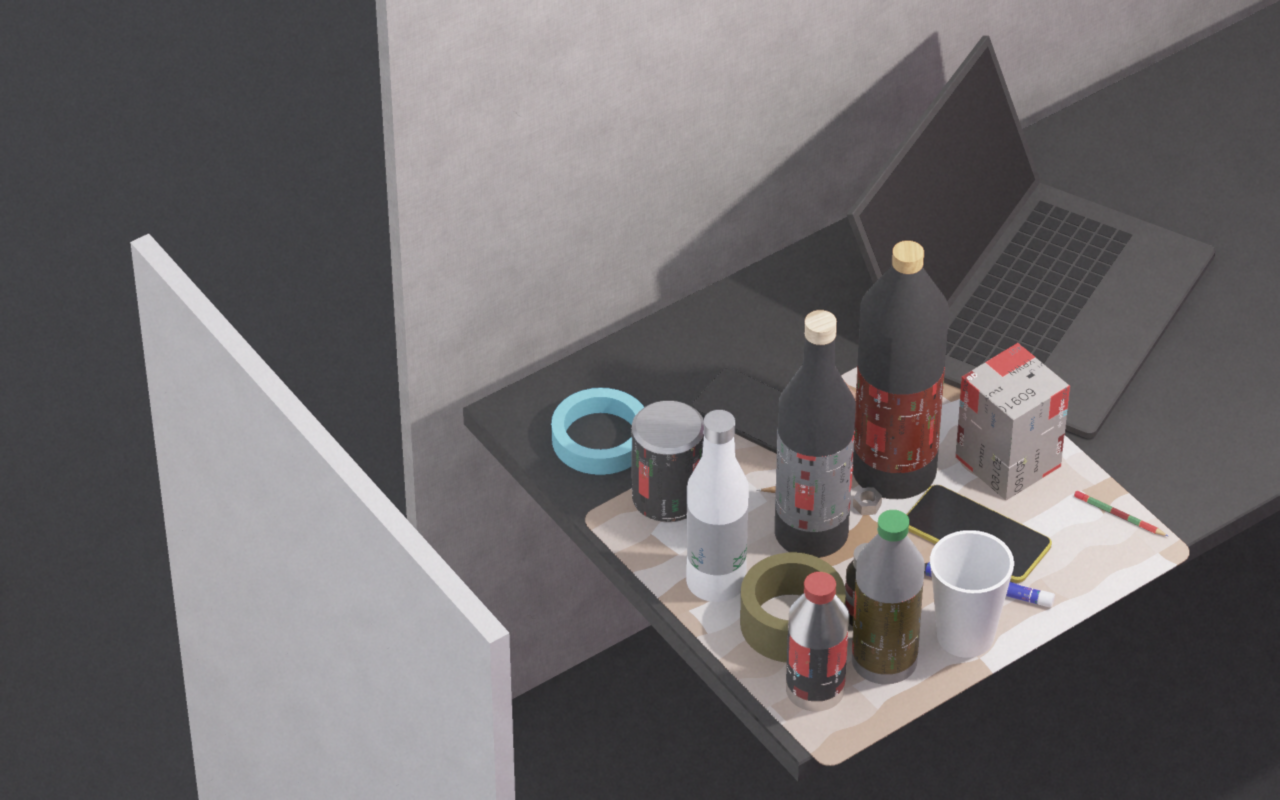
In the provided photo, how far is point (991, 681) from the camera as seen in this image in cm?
493.6

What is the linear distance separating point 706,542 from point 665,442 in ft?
0.403

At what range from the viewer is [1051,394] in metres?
4.202

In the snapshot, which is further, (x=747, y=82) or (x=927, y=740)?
(x=927, y=740)

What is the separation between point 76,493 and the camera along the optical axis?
16.887 ft

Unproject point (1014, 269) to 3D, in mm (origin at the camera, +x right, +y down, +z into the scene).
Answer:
(404, -141, 4484)

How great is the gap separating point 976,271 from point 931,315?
0.393 m

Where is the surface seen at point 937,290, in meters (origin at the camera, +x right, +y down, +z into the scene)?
(0.294, -0.108, 4.115)

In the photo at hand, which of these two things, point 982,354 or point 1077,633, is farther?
point 1077,633

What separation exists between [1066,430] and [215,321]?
974 mm

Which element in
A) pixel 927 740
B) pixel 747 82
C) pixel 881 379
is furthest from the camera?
pixel 927 740

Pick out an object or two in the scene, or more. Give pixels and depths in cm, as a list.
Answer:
- box (1012, 421): 418.1 cm
- pencil (1118, 513): 424.5 cm

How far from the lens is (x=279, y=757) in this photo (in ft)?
13.825

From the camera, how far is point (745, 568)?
13.671ft

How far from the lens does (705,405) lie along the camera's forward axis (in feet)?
14.267

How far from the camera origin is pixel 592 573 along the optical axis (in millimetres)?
4858

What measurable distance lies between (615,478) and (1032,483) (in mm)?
429

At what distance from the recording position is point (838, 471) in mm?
4128
